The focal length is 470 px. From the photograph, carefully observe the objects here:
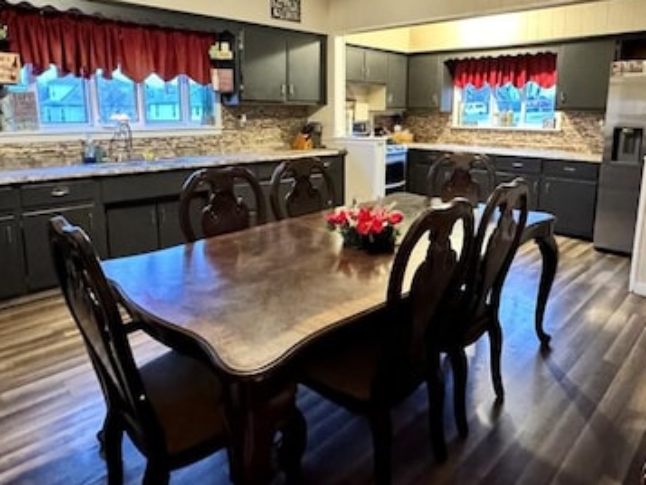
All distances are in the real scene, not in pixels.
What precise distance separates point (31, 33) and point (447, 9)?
3153 millimetres

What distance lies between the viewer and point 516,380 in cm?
235

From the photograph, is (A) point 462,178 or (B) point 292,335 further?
(A) point 462,178

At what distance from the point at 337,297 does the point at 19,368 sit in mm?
1943

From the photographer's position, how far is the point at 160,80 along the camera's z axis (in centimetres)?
409

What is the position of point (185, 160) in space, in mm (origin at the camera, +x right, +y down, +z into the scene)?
(-1160, -734, 4078)

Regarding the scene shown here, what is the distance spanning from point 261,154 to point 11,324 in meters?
2.45

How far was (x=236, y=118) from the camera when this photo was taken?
15.3 feet

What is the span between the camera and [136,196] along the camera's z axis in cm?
360

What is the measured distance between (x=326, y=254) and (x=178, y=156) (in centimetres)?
288

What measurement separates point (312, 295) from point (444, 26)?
523cm

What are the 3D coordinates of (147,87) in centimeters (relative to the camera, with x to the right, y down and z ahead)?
(-151, -137, 409)

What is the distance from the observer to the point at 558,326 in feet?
9.45

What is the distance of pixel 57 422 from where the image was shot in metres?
2.16

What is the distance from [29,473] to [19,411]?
0.43 meters

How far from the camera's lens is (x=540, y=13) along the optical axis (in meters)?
4.66

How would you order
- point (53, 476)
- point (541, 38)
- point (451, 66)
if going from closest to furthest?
1. point (53, 476)
2. point (541, 38)
3. point (451, 66)

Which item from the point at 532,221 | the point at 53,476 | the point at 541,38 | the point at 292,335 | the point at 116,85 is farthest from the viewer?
the point at 541,38

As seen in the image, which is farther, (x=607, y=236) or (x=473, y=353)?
(x=607, y=236)

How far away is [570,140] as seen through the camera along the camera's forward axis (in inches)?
196

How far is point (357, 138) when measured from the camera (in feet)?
16.4

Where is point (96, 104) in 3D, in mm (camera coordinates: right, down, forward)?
(-1821, -1151, 3856)

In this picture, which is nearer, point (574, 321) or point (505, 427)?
point (505, 427)
